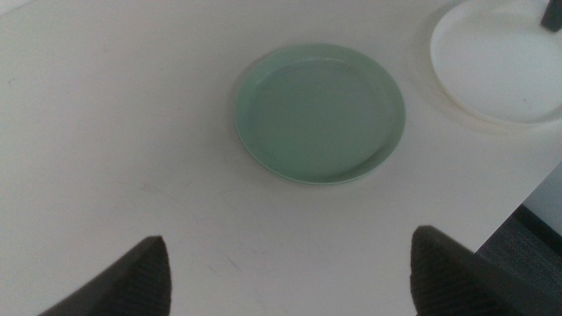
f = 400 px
Q1. How much depth separates point (163, 282) from point (408, 168)?
A1. 31.2 cm

Q2. How much more remote from the camera is the white bowl at (496, 61) than point (499, 276)?
A2. 41.2 cm

